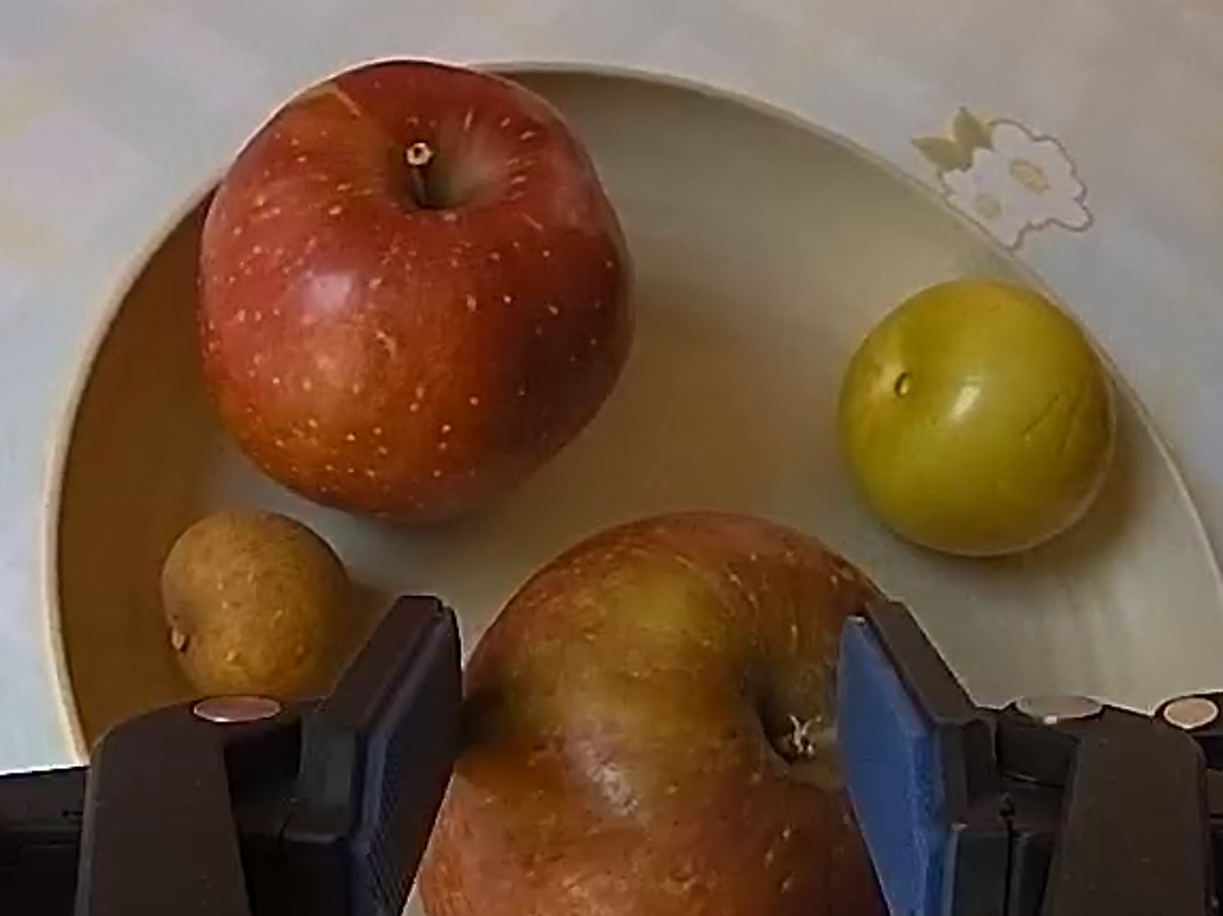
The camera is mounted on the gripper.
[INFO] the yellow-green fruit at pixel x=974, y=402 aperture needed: 4.6 centimeters
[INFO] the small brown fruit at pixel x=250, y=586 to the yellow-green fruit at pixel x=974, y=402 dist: 11.8 centimeters
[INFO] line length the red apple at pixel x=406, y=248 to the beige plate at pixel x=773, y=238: 10.9 centimeters
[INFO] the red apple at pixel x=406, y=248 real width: 5.8 centimeters
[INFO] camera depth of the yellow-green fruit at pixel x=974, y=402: 25.2 centimeters
